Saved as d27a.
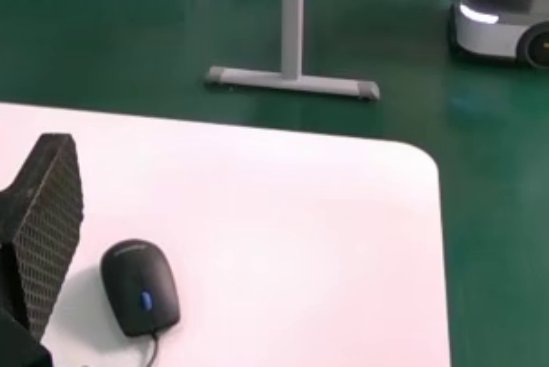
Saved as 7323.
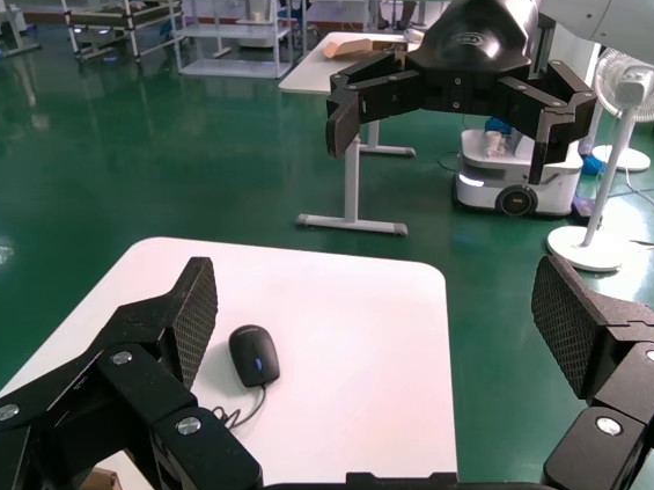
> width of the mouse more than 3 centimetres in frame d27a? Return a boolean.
true
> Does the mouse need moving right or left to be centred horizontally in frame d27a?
right
